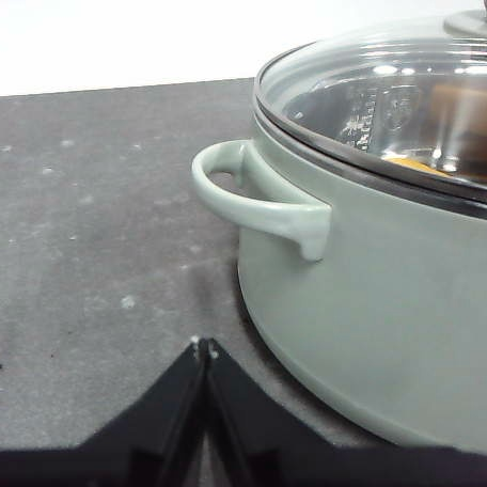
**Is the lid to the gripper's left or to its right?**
Right.

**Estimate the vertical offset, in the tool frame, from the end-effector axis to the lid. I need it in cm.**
Up: 5.4 cm.

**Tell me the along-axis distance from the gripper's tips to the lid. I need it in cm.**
21.6 cm.

